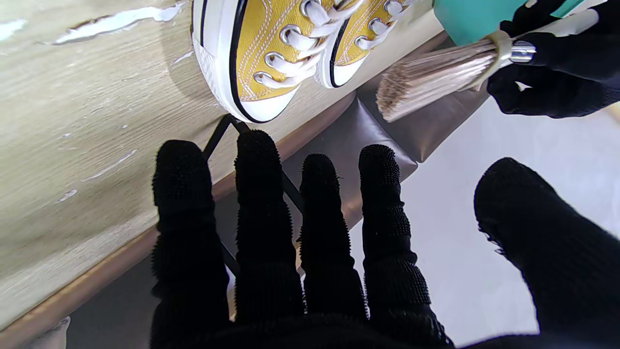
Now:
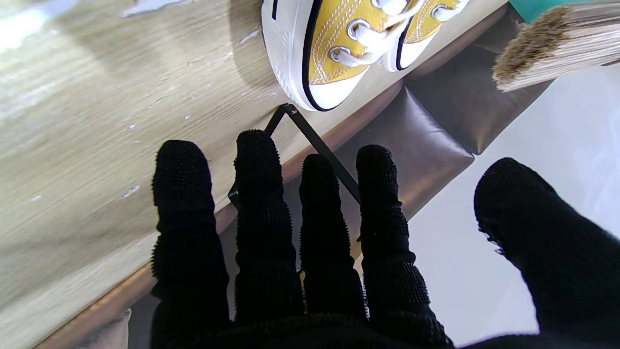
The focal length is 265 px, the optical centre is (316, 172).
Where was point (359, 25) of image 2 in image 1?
[275, 56]
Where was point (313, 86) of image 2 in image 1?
[244, 102]
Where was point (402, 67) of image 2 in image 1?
[337, 84]
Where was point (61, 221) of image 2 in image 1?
out of view
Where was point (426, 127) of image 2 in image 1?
[375, 136]
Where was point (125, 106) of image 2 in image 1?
[59, 116]
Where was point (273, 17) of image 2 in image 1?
[201, 44]
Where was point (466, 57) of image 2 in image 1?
hidden
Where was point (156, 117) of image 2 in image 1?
[92, 126]
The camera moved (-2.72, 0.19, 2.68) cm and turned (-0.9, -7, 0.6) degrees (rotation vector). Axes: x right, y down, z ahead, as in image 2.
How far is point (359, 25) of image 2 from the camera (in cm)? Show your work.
In image 1: (275, 56)
Lens distortion: small
Without the rotation = (275, 56) rotated by (0.9, 7, -0.6) degrees = (306, 53)
Parallax in x = 306 − 359 = -53 px
Pixels from centre = 306 − 316 = -10 px
Depth = (focal length × move right − pixels from centre × move ahead) / parallax = (265 × (-2.72) − (-10) × 2.68) / (-53) = (-720.8 − (-26.8)) / (-53) = -694 / (-53) = 13.1 cm
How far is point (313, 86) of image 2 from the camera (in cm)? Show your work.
In image 1: (244, 102)
Lens distortion: small
Without the rotation = (244, 102) rotated by (0.9, 7, -0.6) degrees = (277, 100)
Parallax in x = 277 − 313 = -36 px
Pixels from centre = 277 − 316 = -39 px
Depth = (focal length × move right − pixels from centre × move ahead) / parallax = (265 × (-2.72) − (-39) × 2.68) / (-36) = (-720.8 − (-104.52)) / (-36) = -616.28 / (-36) = 17.1 cm
